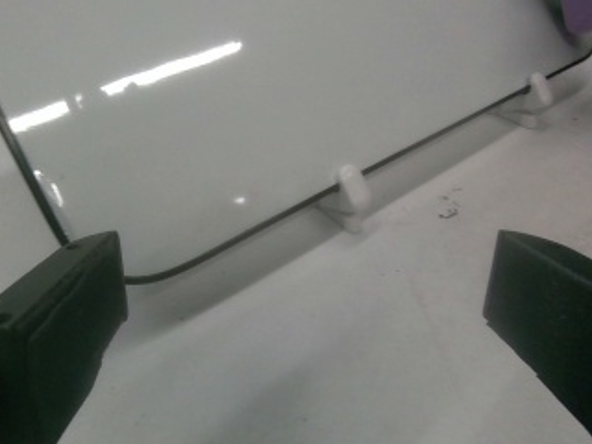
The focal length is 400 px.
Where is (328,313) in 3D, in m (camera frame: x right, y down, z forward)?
(0.013, 0.039, 0.174)

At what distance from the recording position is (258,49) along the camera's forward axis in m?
0.175

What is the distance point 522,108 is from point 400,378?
0.216 m

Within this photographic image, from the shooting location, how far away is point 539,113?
11.51 inches

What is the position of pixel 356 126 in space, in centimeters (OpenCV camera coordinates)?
(2.9, -4.7, 20.0)

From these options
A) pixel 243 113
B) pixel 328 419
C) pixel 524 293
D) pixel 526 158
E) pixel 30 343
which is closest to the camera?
pixel 30 343

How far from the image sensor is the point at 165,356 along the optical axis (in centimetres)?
15.6

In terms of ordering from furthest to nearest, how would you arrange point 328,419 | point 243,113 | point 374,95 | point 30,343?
1. point 374,95
2. point 243,113
3. point 328,419
4. point 30,343

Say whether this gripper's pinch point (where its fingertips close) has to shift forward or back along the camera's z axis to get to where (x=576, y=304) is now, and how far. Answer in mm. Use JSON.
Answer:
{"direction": "back", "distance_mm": 38}

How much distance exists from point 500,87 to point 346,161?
5.10 inches

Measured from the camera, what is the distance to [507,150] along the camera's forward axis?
26.8cm

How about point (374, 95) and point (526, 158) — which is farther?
point (526, 158)

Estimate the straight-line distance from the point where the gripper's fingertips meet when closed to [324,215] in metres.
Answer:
0.105

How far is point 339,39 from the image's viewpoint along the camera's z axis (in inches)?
7.78

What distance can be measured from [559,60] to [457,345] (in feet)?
0.775

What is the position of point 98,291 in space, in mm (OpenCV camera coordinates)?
(-40, 14, 77)

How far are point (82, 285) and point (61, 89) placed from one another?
0.098m

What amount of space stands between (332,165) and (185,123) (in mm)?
71

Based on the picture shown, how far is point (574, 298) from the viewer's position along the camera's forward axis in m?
0.075

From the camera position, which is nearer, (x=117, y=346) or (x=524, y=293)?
(x=524, y=293)

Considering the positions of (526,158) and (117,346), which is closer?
(117,346)

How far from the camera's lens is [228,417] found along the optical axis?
141mm

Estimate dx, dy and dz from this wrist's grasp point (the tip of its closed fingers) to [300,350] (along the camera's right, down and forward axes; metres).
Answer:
(0.000, 0.045, 0.048)

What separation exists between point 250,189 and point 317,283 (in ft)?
0.174

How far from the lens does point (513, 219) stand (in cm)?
22.1

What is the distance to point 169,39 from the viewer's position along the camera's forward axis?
15.6cm

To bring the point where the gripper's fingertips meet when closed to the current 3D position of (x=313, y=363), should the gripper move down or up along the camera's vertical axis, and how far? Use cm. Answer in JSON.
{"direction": "down", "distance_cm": 4.9}
